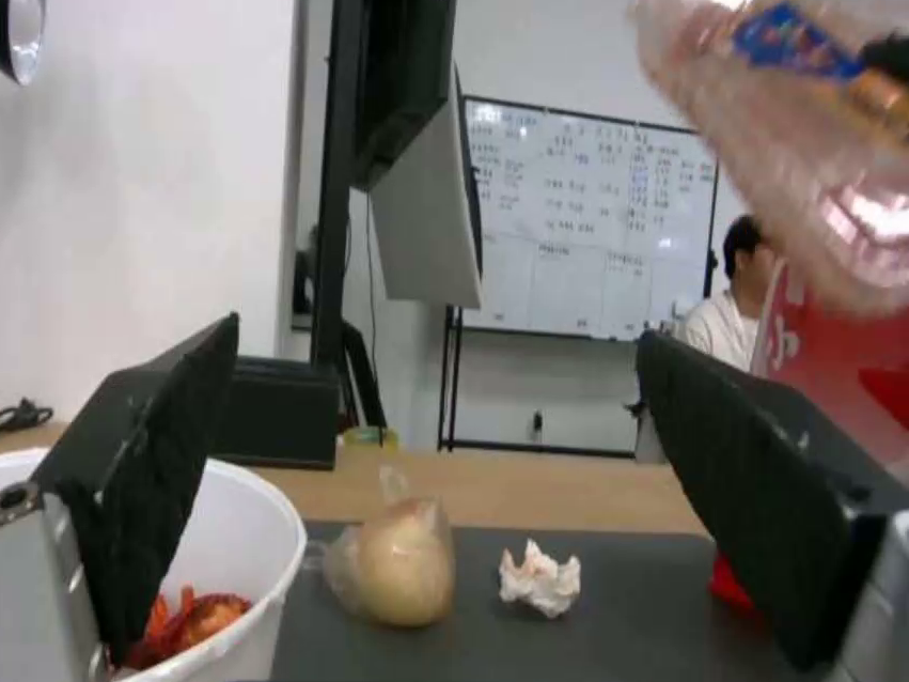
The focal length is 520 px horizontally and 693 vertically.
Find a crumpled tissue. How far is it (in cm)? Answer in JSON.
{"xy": [541, 577], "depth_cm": 43.2}
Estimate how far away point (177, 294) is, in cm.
77.2
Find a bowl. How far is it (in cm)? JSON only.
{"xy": [237, 538], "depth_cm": 34.3}
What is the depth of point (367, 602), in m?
0.397
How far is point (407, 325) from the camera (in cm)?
310.1
